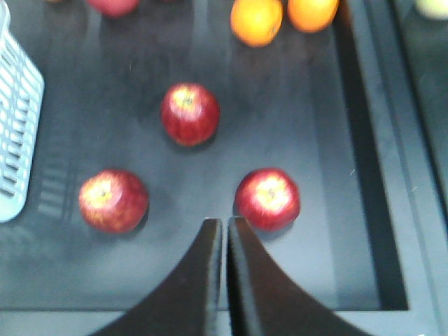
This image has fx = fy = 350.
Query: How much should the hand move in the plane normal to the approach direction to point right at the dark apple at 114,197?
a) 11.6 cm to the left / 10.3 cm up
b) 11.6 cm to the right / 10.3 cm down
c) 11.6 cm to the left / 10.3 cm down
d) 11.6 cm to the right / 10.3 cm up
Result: c
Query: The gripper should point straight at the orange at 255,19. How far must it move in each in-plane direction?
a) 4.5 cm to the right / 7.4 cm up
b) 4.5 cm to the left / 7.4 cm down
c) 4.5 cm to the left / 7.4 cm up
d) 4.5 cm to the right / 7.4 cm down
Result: a
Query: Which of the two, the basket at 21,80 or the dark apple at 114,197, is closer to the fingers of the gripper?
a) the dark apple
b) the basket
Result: a
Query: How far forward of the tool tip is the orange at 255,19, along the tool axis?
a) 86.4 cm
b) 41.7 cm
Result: b
